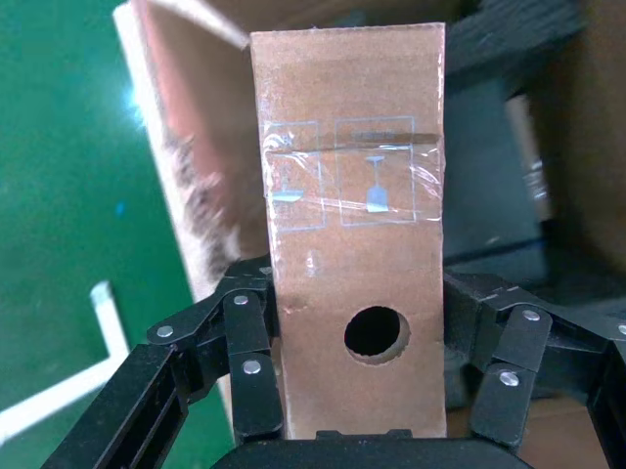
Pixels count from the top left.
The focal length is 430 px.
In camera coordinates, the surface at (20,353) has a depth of sixty centimetres.
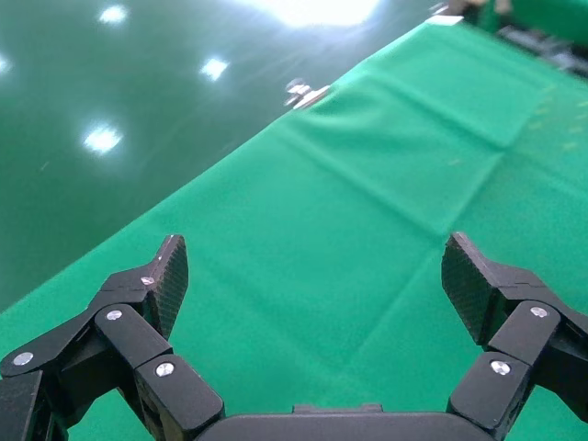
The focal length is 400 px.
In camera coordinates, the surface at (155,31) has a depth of seventy-two centimetres.
